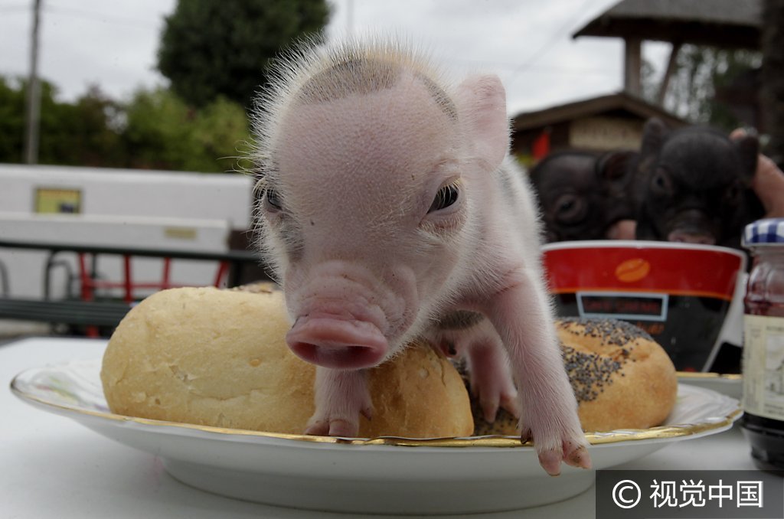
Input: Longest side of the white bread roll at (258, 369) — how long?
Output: 11.5 cm
